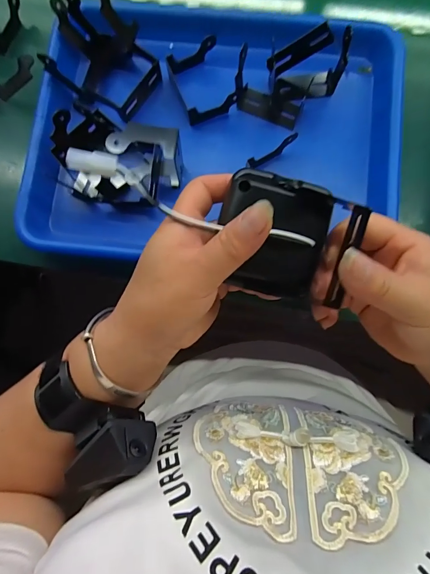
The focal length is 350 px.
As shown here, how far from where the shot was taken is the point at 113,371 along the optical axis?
21.2cm

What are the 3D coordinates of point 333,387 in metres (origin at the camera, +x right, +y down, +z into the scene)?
(0.122, 0.103, 0.358)

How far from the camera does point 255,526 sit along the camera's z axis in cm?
18.7

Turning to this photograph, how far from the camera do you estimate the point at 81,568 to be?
0.154 m

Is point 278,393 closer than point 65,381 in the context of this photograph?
No

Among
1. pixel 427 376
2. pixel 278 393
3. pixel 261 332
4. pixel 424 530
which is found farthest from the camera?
pixel 261 332

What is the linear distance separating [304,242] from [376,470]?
5.65 inches

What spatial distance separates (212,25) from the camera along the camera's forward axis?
33.6 cm

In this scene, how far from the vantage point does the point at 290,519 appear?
19.5 cm

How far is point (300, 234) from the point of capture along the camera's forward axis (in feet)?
0.654

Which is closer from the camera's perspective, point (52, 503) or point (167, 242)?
point (167, 242)

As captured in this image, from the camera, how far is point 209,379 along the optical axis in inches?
14.05

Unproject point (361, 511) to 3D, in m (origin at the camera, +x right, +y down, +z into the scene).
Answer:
(0.082, 0.125, 0.197)

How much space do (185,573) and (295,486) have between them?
8.0 cm

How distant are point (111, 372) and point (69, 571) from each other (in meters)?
0.092

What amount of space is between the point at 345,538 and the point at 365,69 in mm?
386

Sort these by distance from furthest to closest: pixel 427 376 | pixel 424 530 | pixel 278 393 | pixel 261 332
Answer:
pixel 261 332 > pixel 278 393 > pixel 427 376 > pixel 424 530

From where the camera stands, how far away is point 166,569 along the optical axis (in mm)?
157

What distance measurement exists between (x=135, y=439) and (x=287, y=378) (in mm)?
188

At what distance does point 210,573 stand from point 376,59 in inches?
16.43

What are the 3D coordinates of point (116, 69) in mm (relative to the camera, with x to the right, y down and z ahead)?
(-100, -221, 344)

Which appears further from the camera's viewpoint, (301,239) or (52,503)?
(52,503)

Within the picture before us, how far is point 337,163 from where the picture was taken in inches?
13.05
